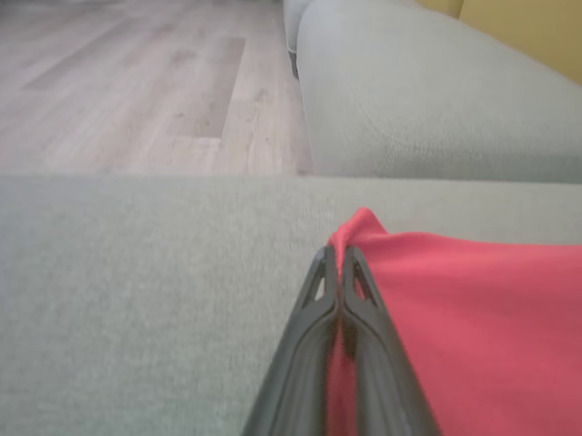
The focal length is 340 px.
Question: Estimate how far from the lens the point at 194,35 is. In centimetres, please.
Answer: 193.8 centimetres.

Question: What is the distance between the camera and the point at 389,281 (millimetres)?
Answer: It's roughly 149 millimetres from the lens.

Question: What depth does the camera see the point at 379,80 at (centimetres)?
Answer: 54.4 centimetres, roughly.

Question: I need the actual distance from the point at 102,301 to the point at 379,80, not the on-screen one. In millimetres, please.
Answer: Close to 515 millimetres.

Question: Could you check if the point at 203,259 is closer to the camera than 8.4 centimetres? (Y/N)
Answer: N

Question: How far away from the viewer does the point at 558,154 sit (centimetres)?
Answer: Estimated at 42.6 centimetres.

